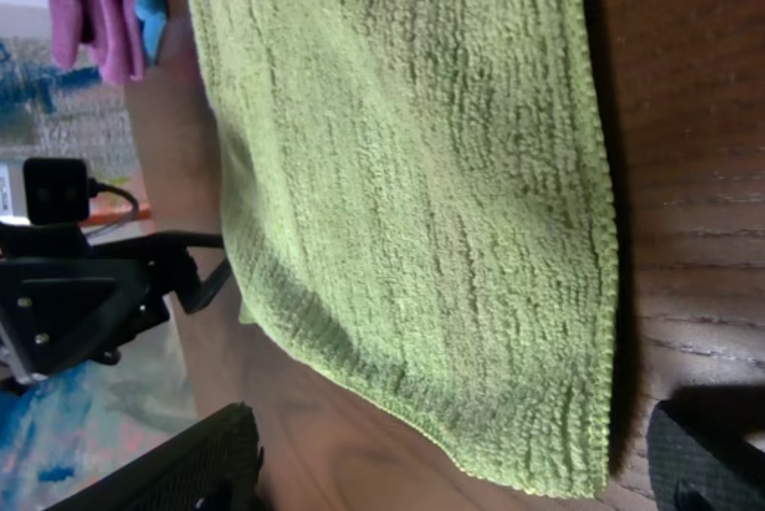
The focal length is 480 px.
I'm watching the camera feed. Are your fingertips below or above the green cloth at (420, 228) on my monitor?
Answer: Below
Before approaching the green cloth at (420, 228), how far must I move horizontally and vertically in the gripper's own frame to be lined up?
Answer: 0.009m left / 0.020m up
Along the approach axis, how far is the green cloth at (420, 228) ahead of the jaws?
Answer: Roughly 0.064m
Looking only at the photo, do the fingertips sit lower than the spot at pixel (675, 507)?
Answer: No
